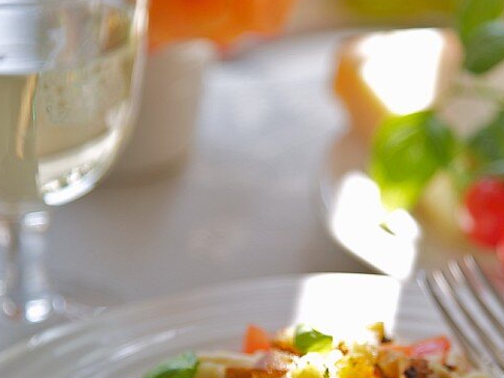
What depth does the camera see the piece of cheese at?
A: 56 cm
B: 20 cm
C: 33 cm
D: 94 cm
D
